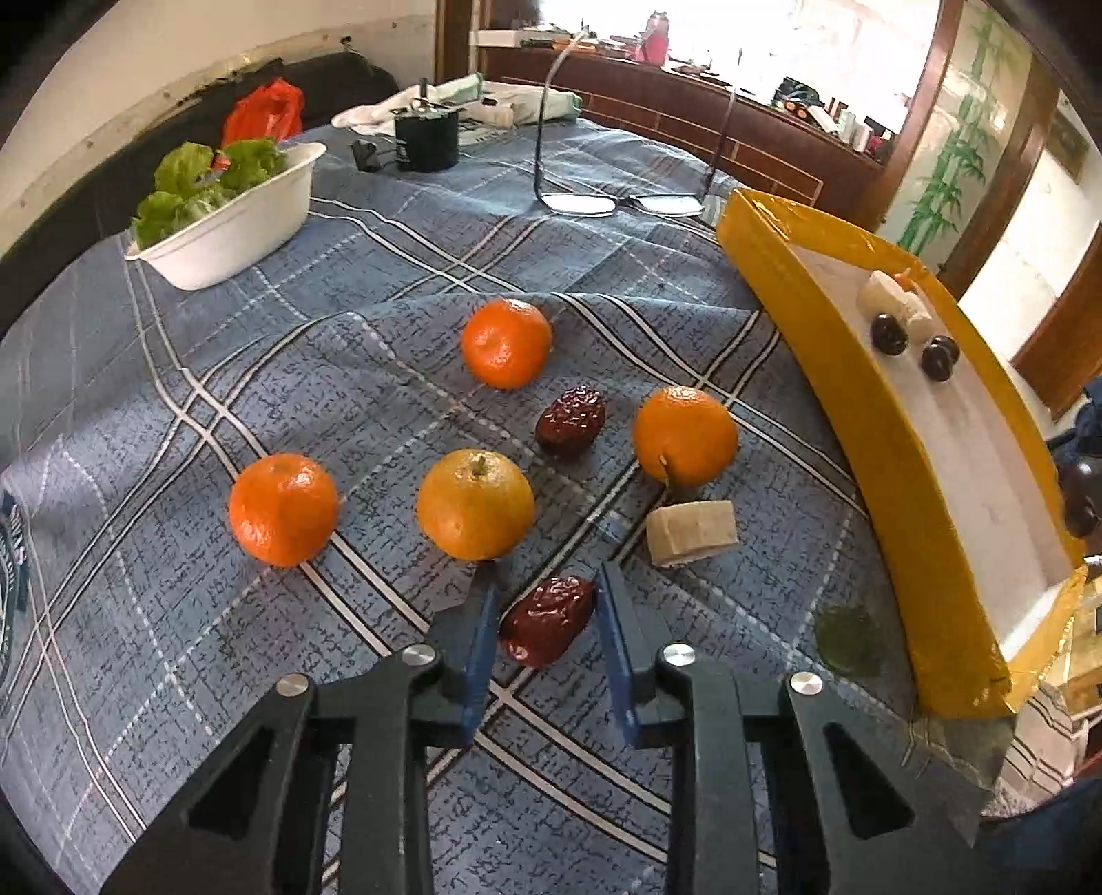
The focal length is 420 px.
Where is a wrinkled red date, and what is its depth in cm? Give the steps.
Position in the image: (547, 619)
Edge pixels: (524, 597), (574, 639)
Apparent span = √((574 − 524)² + (639 − 597)²) = 65 px
Real span ≈ 1.8 cm
Distance = focal length × real span / apparent span = 420 × 1.8 / 65 = 11.6 cm
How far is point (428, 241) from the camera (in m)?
0.219
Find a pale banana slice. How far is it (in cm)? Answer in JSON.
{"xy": [691, 532], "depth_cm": 11.8}
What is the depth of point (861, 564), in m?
0.135
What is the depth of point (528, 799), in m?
0.093
